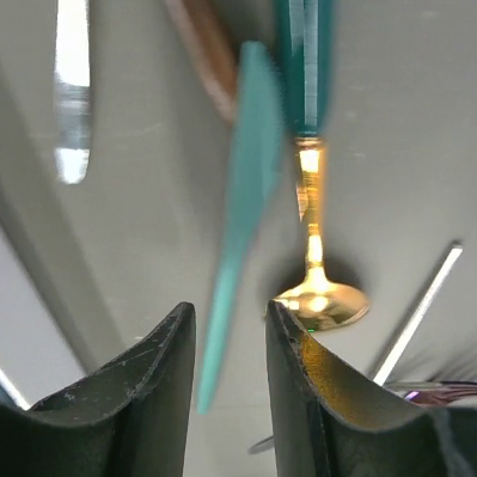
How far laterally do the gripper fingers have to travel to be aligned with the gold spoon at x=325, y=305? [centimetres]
right: 3.5cm
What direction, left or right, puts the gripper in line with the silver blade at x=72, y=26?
left
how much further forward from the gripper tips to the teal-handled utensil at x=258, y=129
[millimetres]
approximately 23mm
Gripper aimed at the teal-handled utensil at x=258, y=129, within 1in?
no
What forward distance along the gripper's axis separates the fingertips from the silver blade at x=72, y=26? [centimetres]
approximately 3.5cm
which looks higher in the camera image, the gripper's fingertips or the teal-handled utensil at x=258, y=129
the teal-handled utensil at x=258, y=129
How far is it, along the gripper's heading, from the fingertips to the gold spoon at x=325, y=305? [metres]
approximately 0.014m
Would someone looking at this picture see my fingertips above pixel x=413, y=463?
yes
